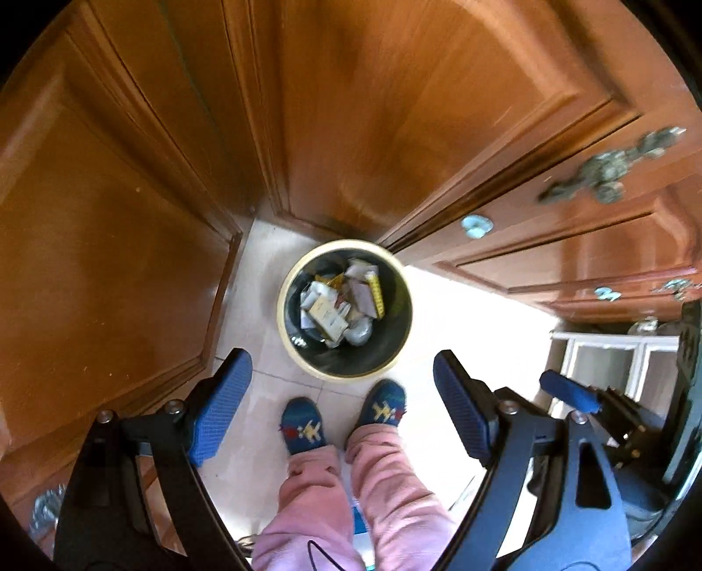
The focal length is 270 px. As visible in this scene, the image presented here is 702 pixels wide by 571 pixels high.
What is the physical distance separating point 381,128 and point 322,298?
1.336ft

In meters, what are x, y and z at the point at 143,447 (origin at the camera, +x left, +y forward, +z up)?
(0.060, 0.052, -0.051)

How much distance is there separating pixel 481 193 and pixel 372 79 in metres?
0.153

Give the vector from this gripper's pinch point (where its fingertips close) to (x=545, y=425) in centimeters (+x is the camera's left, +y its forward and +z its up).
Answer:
(-6.4, -7.2, -1.3)

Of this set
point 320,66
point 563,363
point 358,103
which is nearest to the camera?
point 320,66

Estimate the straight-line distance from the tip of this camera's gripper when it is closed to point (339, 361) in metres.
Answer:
0.443

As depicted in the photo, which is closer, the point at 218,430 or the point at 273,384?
the point at 218,430

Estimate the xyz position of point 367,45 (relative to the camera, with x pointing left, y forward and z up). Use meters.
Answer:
(-0.012, 0.107, 0.126)

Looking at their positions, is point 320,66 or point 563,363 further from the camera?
point 563,363

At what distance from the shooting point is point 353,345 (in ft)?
1.988

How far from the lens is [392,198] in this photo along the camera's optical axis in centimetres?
31.0

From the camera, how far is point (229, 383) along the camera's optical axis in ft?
0.293

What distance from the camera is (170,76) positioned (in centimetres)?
12.0

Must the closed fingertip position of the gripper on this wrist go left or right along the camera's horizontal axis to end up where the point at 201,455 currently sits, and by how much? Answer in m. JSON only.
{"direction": "left", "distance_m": 0.043}

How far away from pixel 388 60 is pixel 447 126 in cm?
6.6

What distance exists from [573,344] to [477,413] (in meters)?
0.997

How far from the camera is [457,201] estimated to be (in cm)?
26.1

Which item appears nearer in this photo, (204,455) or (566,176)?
(204,455)

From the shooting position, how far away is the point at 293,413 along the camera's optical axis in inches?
22.81

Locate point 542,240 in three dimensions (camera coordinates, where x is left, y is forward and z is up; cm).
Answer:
(-24.4, 26.7, 4.5)

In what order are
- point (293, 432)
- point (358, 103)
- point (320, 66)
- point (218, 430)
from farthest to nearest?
point (293, 432)
point (358, 103)
point (320, 66)
point (218, 430)

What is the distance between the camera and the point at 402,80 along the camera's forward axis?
0.129m

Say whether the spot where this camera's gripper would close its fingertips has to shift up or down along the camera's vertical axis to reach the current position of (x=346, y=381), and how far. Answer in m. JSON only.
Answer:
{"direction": "down", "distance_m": 0.141}

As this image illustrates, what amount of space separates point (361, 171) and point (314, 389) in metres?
0.549

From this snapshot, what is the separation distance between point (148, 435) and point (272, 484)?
0.776 meters

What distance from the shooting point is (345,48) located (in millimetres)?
113

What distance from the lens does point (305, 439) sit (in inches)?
21.80
